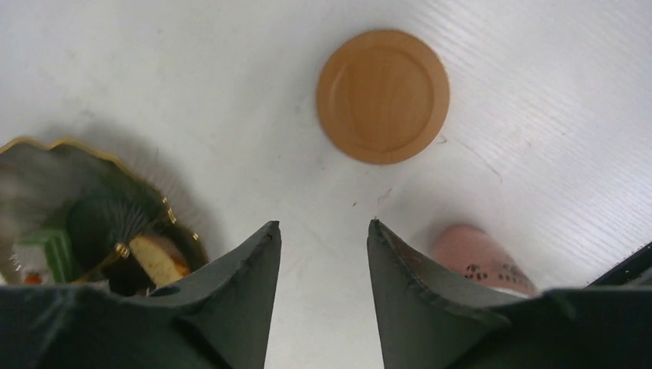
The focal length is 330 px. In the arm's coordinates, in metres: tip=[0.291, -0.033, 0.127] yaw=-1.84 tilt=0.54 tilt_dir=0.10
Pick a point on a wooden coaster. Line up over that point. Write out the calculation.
Wooden coaster: pixel (384, 94)
Spot straight below the gripper: (356, 158)
Error right in the picture: about 0.018 m
Error up in the picture: about 0.048 m
Picture right, in the arm's axes = (cos(yaw), sin(yaw)) = (cos(-1.84), sin(-1.84)) = (-0.266, -0.964)
Picture up, in the arm's axes = (-sin(yaw), cos(yaw)) = (0.964, -0.266)
Move = error right * picture right + error up * picture up = 0.018 * (-0.266, -0.964) + 0.048 * (0.964, -0.266) = (0.041, -0.030) m
Target = tip + move = (0.291, -0.033) + (0.041, -0.030) = (0.332, -0.063) m
Length of the move = sqrt(0.041^2 + (-0.030)^2) = 0.051 m
Lined up to begin with (within 0.02 m)? 0.051 >= 0.02, so no
